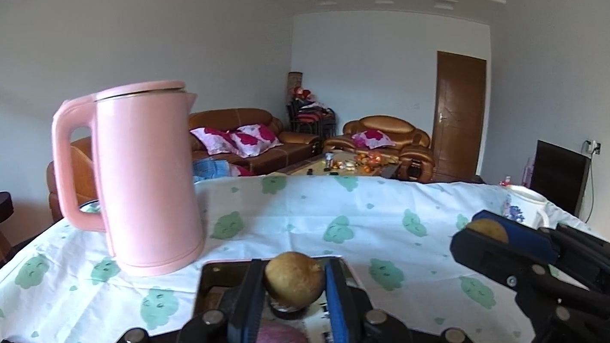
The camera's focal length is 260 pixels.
Q: Check which of the small round yellow-brown fruit at pixel column 294, row 276 and the pink kettle at pixel column 148, row 216 is farther from the camera.
A: Looks like the pink kettle.
Q: Width across the small round yellow-brown fruit at pixel column 294, row 276, please. I need it in cm.
A: Approximately 2.4 cm.
